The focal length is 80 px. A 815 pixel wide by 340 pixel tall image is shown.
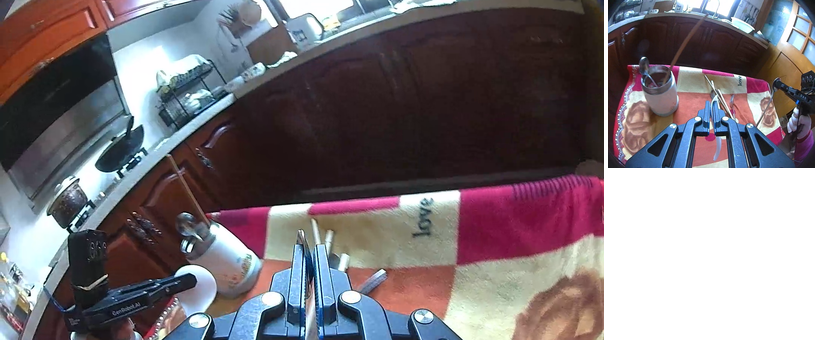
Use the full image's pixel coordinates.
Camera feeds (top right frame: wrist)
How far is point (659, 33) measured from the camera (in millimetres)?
626

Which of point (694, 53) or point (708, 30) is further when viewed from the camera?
point (694, 53)

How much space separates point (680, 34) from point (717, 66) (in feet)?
2.193

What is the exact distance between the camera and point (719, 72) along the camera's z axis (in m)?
0.361

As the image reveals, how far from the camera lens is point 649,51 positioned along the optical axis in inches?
29.68

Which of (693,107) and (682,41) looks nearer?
(693,107)

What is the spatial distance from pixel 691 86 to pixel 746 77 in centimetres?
30.0

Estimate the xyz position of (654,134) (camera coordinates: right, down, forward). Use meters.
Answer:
(-0.164, 0.148, 0.154)

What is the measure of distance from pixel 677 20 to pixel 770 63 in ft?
4.352

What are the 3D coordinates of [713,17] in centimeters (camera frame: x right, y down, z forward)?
(4.9, -101.3, 88.7)

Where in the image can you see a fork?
[731, 102]

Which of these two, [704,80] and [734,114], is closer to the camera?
[734,114]

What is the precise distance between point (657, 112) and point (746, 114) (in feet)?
1.134

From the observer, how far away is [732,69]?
1215 mm

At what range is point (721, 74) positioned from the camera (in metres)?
0.359

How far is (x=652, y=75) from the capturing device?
0.547ft

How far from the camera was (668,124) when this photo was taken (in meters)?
0.198

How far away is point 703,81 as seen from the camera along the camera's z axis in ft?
1.080
